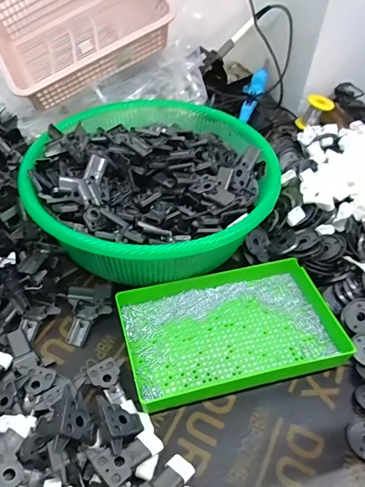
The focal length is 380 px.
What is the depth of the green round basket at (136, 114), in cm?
52.0
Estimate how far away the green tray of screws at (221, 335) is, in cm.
46.2
